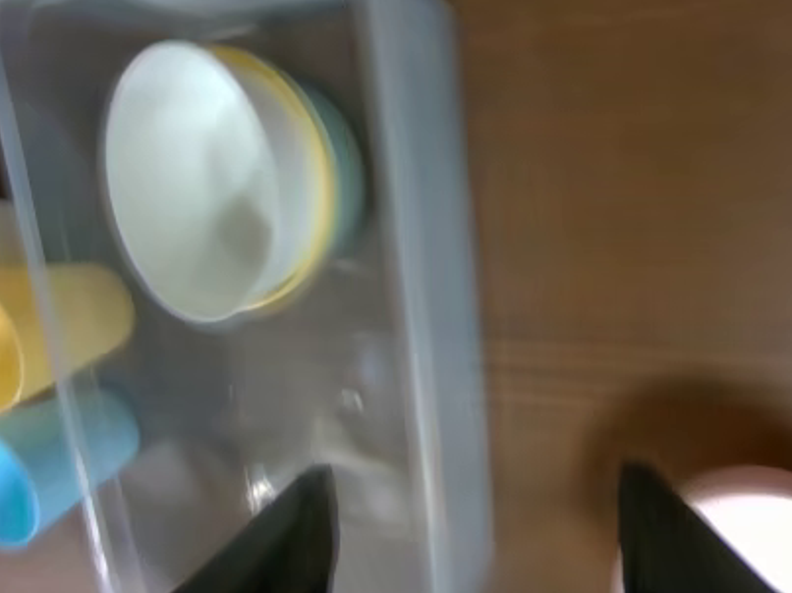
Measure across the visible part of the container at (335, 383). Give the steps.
Real size ≈ 21.7 cm
Edge pixels: (38, 298), (473, 255)
Size in pixels = √((473 − 38)² + (298 − 255)²) = 437 px
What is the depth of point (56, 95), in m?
0.294
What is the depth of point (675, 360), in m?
0.299
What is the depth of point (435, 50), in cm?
29.4
